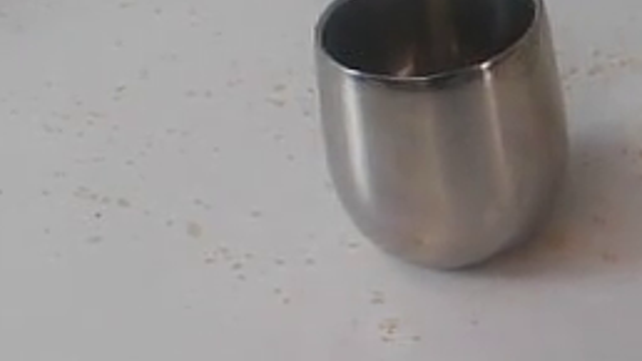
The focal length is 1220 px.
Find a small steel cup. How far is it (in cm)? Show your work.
Position in the image: (471, 175)
Opposite edges: (324, 133), (560, 99)
Size in the image = sqrt((560 - 324)**2 + (133 - 99)**2) = 238 px
Actual size ~ 6.9 cm
Depth = focal length * actual size / size in the image = 1220 * 6.9 / 238 = 35.4 cm
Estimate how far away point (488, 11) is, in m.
0.37
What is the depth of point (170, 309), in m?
0.38
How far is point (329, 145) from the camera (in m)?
0.36
